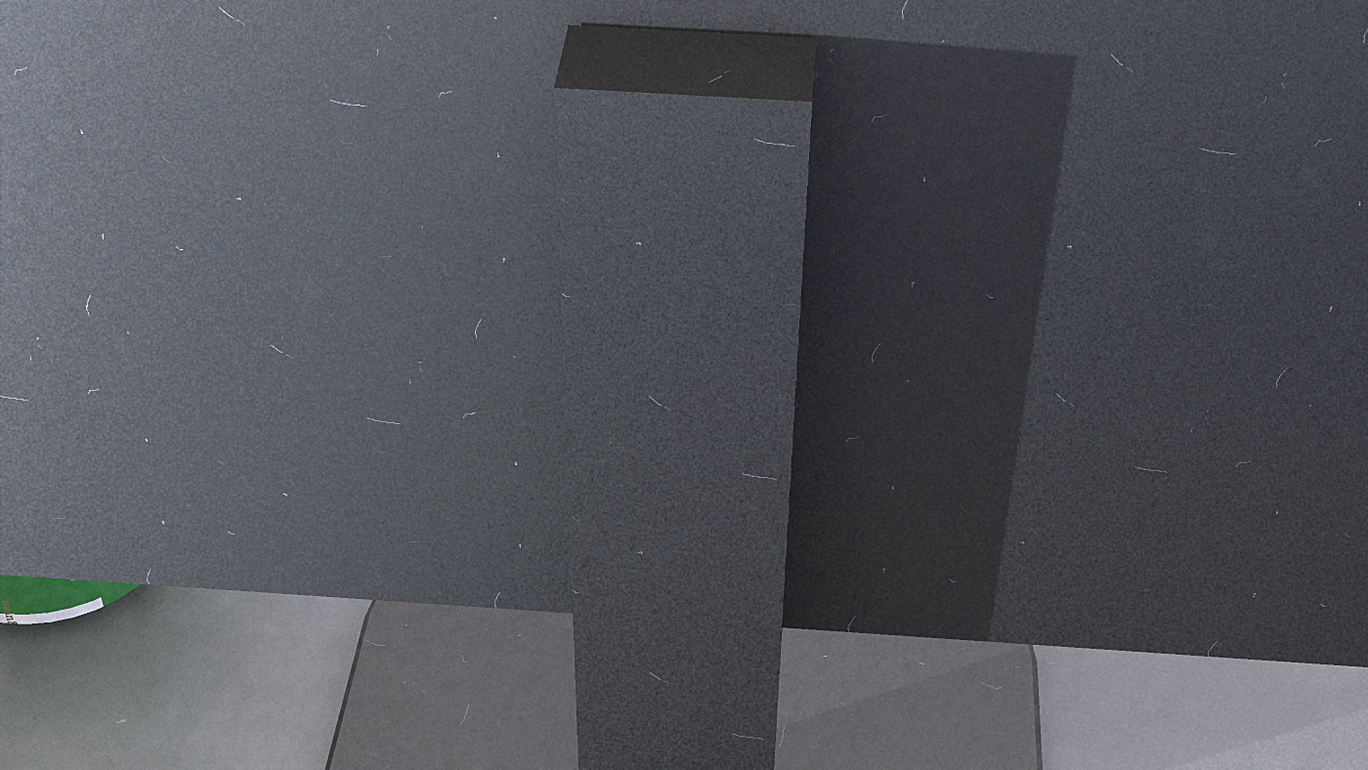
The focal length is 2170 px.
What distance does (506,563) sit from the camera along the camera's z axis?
1.967 feet

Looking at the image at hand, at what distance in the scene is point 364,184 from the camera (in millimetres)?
517

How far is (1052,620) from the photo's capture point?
23.48 inches

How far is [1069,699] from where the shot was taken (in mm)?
701

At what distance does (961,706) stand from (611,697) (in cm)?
14.3

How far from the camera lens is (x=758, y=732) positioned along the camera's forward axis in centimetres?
59.7

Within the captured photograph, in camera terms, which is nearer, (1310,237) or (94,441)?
(1310,237)

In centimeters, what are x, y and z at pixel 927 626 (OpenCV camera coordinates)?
(6.8, 6.7, 60.2)

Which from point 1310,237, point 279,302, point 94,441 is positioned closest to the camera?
point 1310,237

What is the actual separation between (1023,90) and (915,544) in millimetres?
146

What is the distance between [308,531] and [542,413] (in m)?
0.083

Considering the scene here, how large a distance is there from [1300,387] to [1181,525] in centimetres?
5.4

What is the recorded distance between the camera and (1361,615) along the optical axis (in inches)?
23.04

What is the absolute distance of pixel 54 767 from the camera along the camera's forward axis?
0.677 m

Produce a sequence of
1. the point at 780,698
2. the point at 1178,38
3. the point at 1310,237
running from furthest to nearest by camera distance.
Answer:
the point at 780,698, the point at 1310,237, the point at 1178,38

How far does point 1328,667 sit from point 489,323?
329 millimetres

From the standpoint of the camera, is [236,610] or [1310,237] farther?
[236,610]

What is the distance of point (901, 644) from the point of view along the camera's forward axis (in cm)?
70.5

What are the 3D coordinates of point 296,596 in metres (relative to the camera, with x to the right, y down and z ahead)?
(-0.131, 0.071, 0.732)

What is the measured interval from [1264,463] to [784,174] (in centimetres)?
16.3

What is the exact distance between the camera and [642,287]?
497mm

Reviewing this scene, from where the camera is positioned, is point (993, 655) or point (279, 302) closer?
point (279, 302)

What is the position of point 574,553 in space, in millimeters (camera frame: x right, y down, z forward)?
(-28, 43, 556)
